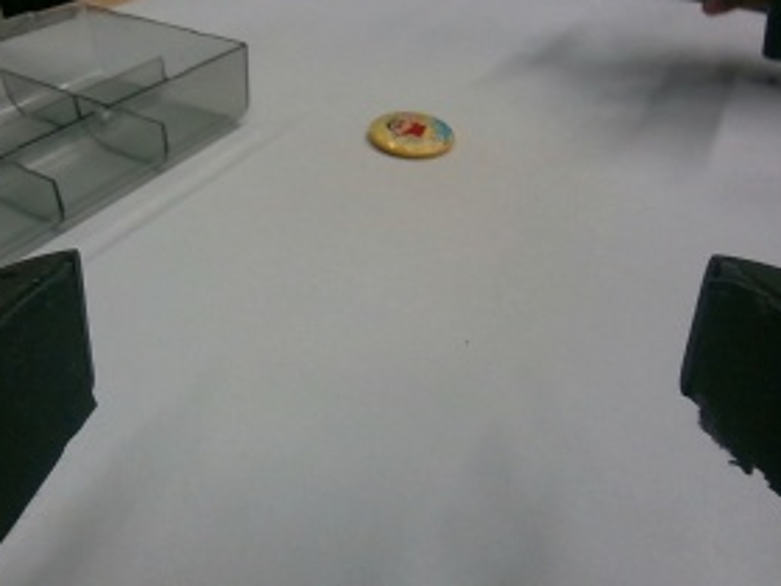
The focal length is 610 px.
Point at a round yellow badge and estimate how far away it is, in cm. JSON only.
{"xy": [414, 135], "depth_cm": 31.0}
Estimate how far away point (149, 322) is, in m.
0.21
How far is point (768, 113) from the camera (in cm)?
35.0
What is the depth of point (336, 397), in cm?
18.6
